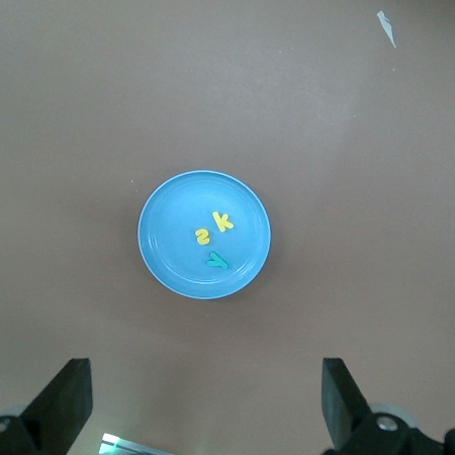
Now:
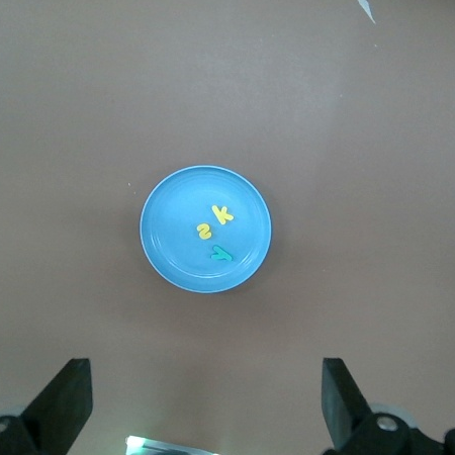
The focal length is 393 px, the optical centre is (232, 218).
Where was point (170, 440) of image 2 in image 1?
[145, 442]
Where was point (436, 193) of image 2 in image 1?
[438, 223]
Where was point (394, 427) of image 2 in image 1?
on the gripper
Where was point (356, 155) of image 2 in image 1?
[363, 176]
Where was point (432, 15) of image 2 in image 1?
[453, 46]
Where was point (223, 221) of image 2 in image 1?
[223, 229]
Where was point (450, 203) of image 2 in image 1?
[451, 234]
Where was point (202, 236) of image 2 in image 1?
[200, 241]
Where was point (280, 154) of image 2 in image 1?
[287, 167]
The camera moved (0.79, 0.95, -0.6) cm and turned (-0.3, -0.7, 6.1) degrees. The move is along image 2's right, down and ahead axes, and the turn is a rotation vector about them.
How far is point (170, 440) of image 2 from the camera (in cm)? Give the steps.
Match in image 1: (145, 442)
Lens distortion: small
Without the rotation = (145, 442) rotated by (0.3, 0.7, -6.1) degrees = (174, 446)
Shift in y = 446 - 440 = 6 px, too small to triangulate
Estimated depth ~ 69.1 cm
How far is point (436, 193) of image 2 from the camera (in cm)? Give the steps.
Match in image 1: (438, 223)
Lens distortion: small
Without the rotation = (438, 223) rotated by (0.3, 0.7, -6.1) degrees = (443, 199)
Shift in x = 443 - 436 = 7 px, too small to triangulate
Estimated depth ~ 60.9 cm
